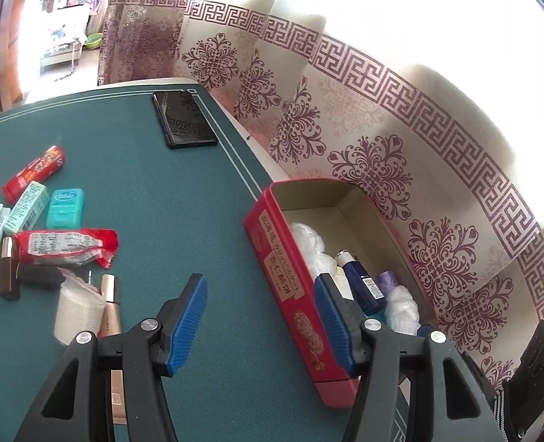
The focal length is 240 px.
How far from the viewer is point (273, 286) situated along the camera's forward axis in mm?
232

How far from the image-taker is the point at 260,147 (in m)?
0.38

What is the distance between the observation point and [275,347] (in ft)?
0.66

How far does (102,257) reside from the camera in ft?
0.55

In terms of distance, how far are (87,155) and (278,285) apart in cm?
28.4

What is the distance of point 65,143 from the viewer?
216 mm

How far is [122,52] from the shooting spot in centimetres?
35.5

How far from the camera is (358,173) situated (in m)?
0.32

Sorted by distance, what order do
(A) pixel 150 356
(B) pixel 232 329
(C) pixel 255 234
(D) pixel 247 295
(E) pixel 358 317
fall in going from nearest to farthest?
1. (A) pixel 150 356
2. (E) pixel 358 317
3. (B) pixel 232 329
4. (D) pixel 247 295
5. (C) pixel 255 234

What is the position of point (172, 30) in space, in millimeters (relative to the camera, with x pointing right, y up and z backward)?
(-233, 463, -395)

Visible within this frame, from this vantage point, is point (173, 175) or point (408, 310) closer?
point (408, 310)

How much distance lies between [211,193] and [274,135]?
0.16 meters

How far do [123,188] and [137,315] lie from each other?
0.14 m

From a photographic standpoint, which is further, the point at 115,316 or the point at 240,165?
the point at 240,165

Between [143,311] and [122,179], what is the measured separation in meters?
0.15

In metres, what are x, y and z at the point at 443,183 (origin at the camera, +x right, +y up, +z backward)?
(0.209, 0.045, -0.229)

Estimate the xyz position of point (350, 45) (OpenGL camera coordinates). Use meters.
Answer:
(0.094, 0.201, -0.206)

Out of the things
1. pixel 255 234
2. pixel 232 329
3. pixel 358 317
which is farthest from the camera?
pixel 255 234

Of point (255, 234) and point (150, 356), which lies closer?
point (150, 356)

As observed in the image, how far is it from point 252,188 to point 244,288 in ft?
0.46

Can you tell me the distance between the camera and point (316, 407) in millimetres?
175

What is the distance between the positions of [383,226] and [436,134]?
15.0cm

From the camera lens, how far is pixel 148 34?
1.182ft
